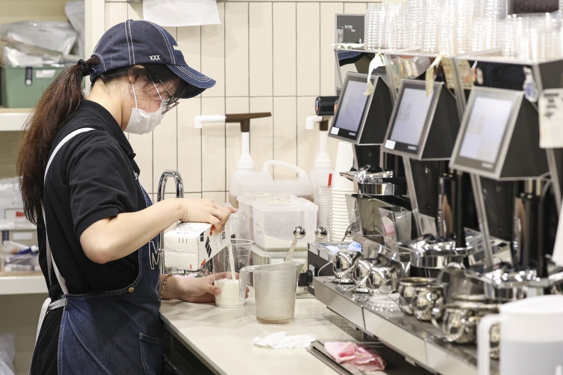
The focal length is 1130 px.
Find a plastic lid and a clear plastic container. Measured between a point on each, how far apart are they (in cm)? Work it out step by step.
Plastic lid: pixel (284, 204), depth ≈ 300.4 cm
Clear plastic container: pixel (283, 222), depth ≈ 297.7 cm
Difference in the image plane ≈ 4.6 cm
Depth difference = 300.4 - 297.7 = 2.7 cm
Total distance = sqrt(difference in the image plane^2 + depth difference^2) = sqrt(4.6^2 + 2.7^2) = 5.3 cm
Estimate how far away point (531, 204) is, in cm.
199.1
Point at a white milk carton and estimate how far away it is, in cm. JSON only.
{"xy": [193, 244], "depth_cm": 246.7}
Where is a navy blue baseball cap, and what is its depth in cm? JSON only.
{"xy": [145, 51], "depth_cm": 253.0}
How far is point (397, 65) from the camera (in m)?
2.270
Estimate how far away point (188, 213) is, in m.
2.504
